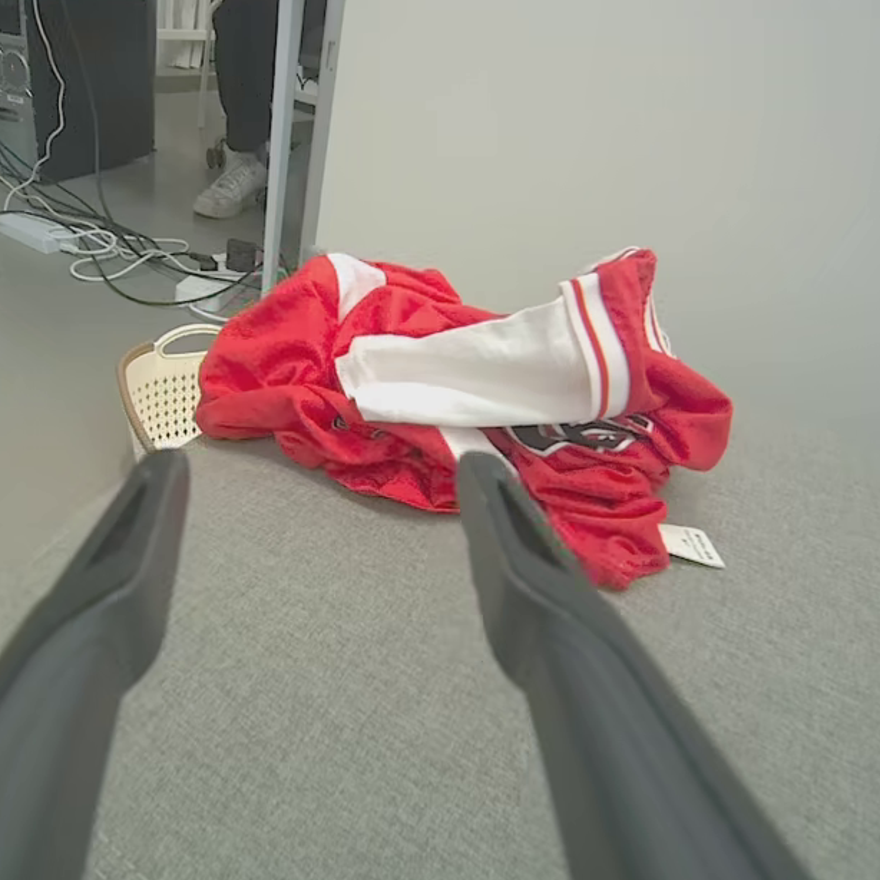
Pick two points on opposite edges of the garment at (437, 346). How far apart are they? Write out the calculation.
Physical span ~ 24.1 cm
Edge pixels: (278, 286), (720, 454)
Apparent span = sqrt((720 - 278)**2 + (454 - 286)**2) = 473 px
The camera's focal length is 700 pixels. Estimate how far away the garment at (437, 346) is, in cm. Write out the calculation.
Depth = focal length * physical span / apparent span = 700 * 24.1 / 473 = 35.7 cm
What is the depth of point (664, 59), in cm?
70.7
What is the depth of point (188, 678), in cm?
26.6
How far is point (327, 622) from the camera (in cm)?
28.8
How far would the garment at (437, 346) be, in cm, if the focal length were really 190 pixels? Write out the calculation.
Depth = focal length * physical span / apparent span = 190 * 24.1 / 473 = 9.7 cm
